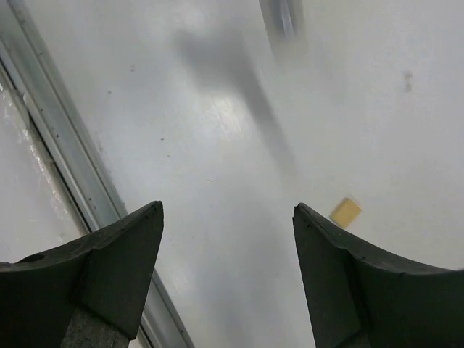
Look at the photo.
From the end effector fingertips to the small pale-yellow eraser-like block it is 24.2cm.
